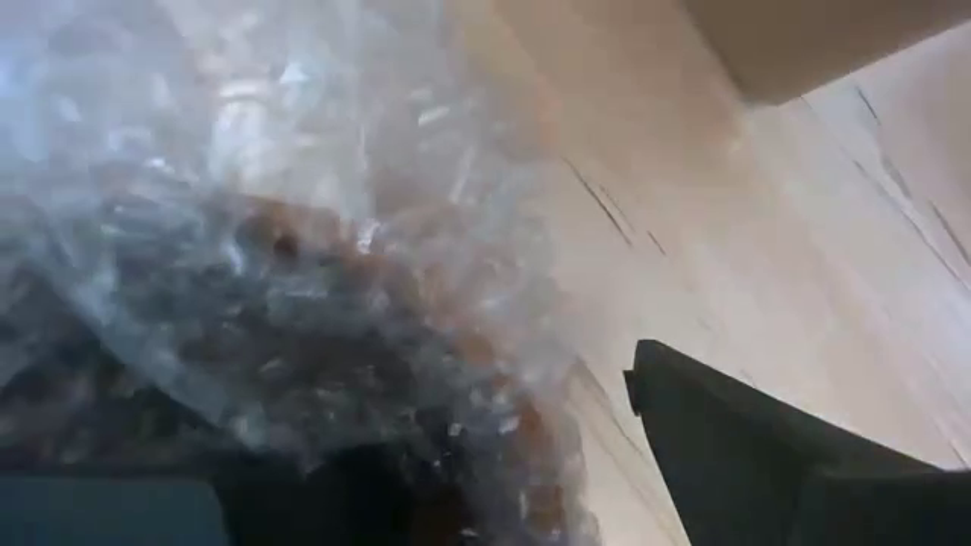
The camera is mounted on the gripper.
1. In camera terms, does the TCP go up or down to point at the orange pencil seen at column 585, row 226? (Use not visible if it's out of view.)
not visible
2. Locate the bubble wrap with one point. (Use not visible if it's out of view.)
column 273, row 273
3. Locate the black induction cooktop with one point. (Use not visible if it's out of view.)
not visible
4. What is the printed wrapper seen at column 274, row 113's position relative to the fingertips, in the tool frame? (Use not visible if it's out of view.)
not visible
